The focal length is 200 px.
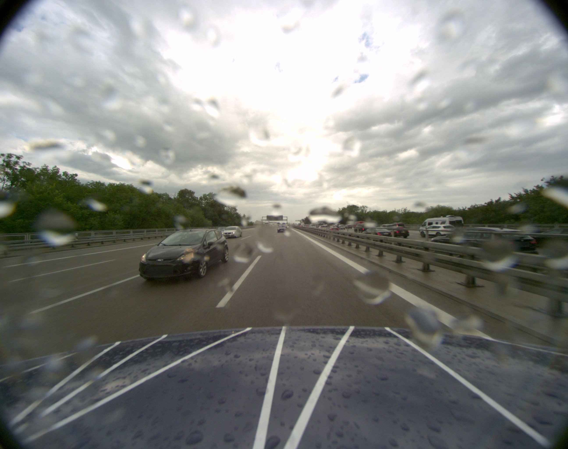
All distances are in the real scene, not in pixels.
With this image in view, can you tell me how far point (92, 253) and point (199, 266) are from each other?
1382cm

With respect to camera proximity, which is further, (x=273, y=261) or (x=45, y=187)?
(x=45, y=187)

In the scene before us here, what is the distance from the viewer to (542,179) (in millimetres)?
30830

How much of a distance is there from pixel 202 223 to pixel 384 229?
58.8 m

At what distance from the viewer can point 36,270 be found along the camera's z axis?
8.56 m

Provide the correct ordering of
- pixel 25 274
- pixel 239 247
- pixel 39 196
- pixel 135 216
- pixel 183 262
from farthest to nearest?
pixel 135 216, pixel 39 196, pixel 239 247, pixel 25 274, pixel 183 262

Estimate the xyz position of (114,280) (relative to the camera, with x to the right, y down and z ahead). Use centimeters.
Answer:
(-548, 173, 640)

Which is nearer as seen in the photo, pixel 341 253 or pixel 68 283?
pixel 68 283

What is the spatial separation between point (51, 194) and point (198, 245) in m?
26.2

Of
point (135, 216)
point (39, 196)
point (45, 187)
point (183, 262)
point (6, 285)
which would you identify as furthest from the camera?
point (135, 216)

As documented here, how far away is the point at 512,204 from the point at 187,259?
6224 cm

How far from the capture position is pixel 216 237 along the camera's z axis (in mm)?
7704

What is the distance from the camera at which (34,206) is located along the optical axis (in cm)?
1924

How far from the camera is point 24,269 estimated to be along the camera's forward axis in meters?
8.75

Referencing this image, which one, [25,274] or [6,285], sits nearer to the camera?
[6,285]

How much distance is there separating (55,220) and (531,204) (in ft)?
221

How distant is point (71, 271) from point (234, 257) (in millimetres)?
6327

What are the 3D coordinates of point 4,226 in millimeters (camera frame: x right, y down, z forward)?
(-23894, -38, 16967)

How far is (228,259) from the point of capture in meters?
8.67

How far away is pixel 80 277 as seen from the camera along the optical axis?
274 inches

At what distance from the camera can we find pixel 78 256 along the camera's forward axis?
12331 millimetres

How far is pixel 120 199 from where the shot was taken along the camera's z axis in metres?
32.3

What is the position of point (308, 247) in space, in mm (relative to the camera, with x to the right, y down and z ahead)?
(1531, 1355, 13212)
